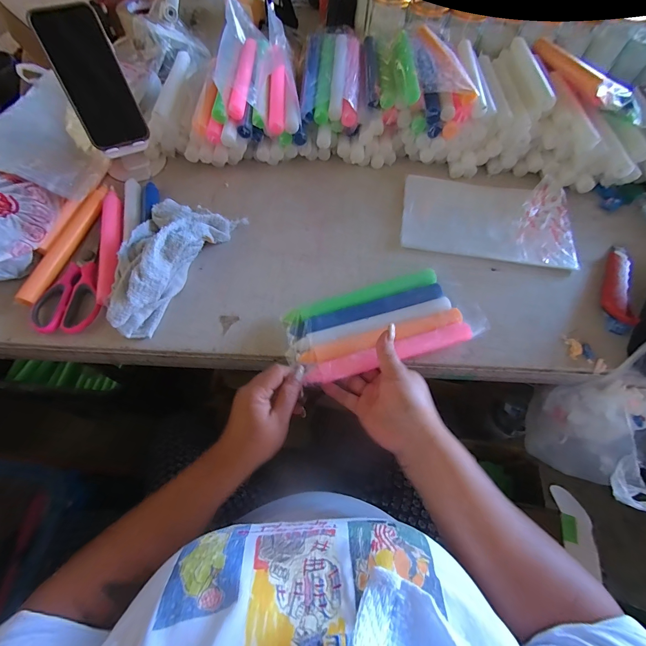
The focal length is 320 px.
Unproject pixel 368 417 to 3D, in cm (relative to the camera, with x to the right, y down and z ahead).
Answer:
(4.7, 9.8, 33.2)

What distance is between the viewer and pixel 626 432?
39.4 centimetres

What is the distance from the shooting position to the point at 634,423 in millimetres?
435

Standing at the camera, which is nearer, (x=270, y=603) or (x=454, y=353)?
(x=270, y=603)

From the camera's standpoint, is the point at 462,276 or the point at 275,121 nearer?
the point at 462,276

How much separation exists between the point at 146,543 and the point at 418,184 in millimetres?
589

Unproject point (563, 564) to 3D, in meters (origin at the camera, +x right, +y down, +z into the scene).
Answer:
(0.191, 0.192, 0.254)

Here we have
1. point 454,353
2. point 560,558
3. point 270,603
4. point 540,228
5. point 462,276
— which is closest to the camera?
point 270,603

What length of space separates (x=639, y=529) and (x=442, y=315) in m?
1.177

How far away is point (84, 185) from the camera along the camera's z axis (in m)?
0.484

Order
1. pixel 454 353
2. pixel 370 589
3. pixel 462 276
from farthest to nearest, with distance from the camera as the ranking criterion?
pixel 462 276
pixel 454 353
pixel 370 589

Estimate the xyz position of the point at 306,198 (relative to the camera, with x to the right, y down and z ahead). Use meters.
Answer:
(-0.027, -0.206, 0.526)

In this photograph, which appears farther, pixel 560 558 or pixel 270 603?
pixel 560 558

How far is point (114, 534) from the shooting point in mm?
297

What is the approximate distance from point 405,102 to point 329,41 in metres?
0.222

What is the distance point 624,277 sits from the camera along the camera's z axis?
45.2 centimetres

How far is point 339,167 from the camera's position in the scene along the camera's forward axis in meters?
0.562

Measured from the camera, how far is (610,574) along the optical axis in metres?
0.975

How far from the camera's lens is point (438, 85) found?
0.474 metres

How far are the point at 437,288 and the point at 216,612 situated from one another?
0.384 metres

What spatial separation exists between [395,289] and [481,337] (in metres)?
0.120

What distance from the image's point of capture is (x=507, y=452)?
887 millimetres

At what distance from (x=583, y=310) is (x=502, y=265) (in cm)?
12.0
